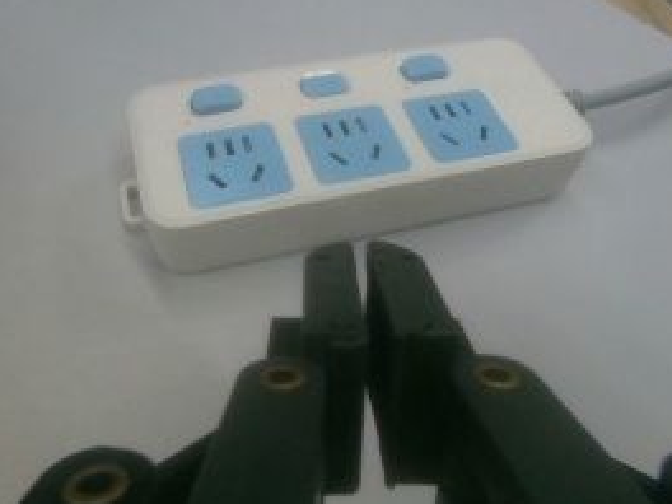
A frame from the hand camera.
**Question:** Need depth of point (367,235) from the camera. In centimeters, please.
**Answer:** About 20.8 cm from the camera.

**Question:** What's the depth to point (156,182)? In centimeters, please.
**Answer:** I'd say 17.9 cm.

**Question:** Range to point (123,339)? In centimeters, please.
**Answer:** 17.8 cm from the camera.

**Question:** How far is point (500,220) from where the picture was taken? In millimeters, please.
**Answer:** I'd say 222 mm.

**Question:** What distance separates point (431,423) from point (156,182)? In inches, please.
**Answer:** Looks like 5.2 in.

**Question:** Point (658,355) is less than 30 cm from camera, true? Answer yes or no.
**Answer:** Yes.

